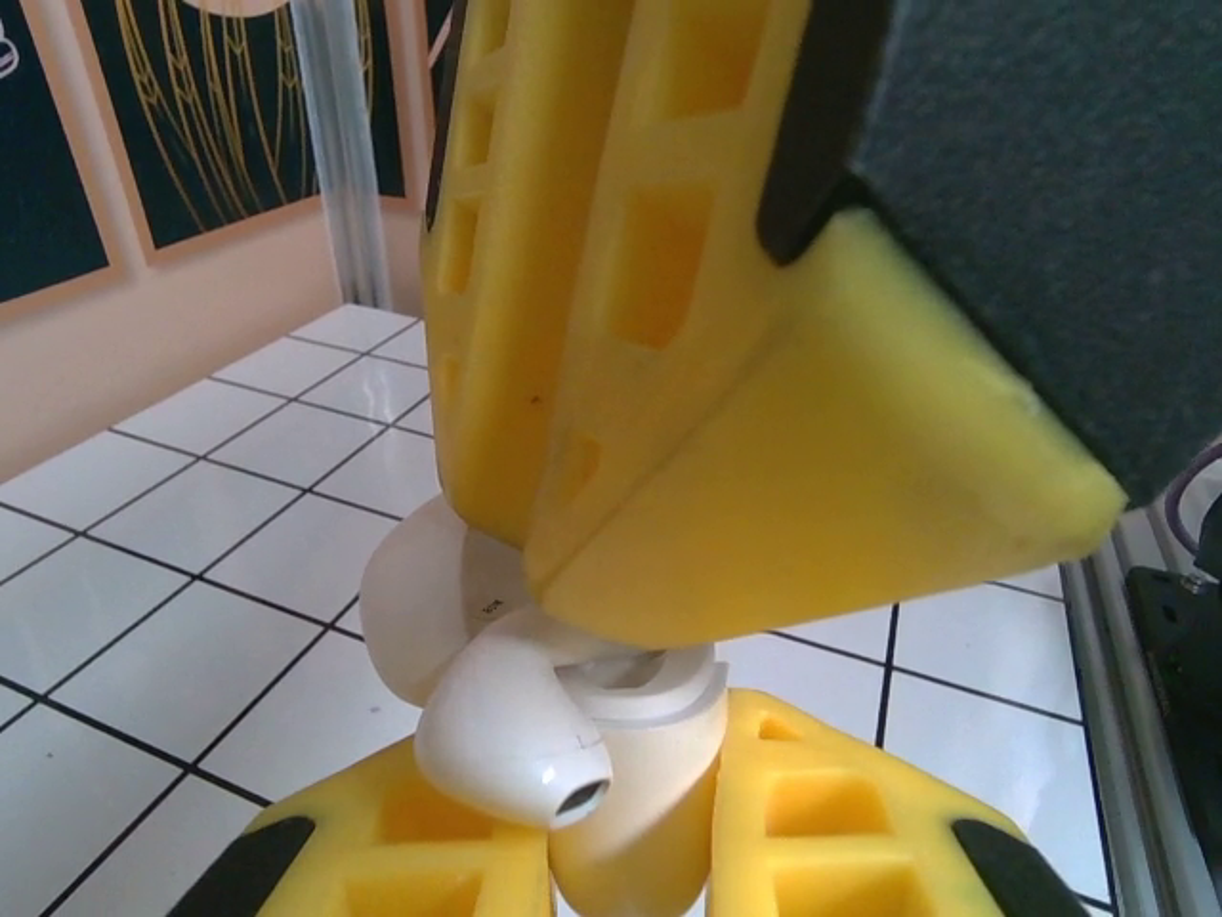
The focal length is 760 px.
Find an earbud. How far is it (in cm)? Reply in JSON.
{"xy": [506, 744], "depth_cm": 5.7}
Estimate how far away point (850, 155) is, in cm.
3.2
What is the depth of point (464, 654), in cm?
6.6
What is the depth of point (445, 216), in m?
0.08
